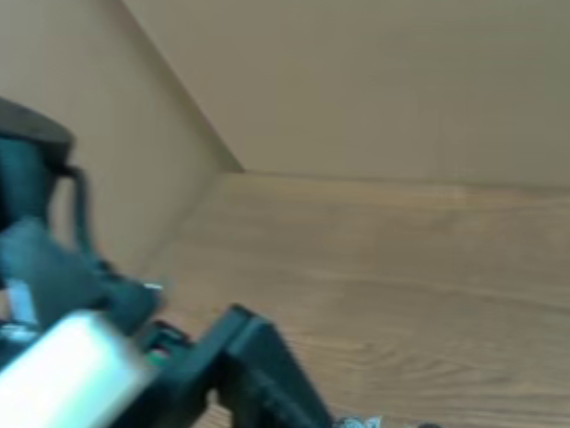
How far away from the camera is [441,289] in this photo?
0.78m

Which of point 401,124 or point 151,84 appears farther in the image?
point 151,84

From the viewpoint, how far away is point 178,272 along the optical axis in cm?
109.0

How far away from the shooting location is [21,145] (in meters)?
0.24

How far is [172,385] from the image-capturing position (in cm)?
23.4

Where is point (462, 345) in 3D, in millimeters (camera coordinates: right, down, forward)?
(192, 142, 710)

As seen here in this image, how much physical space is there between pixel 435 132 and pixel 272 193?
0.35m

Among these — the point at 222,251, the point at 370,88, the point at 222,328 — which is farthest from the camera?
the point at 222,251

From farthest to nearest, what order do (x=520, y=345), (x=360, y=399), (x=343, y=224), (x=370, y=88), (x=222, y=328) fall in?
(x=343, y=224)
(x=370, y=88)
(x=360, y=399)
(x=520, y=345)
(x=222, y=328)

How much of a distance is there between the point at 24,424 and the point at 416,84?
69.4 cm

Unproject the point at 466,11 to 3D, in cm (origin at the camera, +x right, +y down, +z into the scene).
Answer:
(18.6, -20.7, 66.9)

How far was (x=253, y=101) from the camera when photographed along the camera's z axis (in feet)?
3.32

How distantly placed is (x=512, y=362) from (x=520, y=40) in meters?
0.33

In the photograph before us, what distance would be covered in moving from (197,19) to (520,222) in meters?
0.50

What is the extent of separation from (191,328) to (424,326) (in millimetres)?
360

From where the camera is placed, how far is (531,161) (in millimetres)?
779

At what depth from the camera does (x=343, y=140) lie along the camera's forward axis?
3.149ft

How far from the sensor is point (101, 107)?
108.7cm

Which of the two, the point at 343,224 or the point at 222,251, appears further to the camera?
the point at 222,251

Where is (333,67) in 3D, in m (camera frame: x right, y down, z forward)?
(0.063, -0.184, 0.853)

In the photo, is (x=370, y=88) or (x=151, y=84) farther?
(x=151, y=84)

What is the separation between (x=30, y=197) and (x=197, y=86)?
84.6cm

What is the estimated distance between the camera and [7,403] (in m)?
0.16
